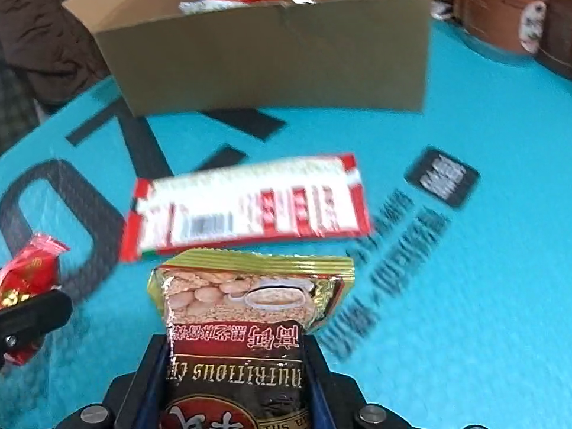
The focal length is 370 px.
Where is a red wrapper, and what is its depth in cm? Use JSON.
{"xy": [29, 274], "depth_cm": 14.9}
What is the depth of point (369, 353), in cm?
14.6
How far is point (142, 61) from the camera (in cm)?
23.4
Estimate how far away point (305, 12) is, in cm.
17.4
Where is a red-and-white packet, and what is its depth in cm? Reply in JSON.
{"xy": [308, 197], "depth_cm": 18.8}
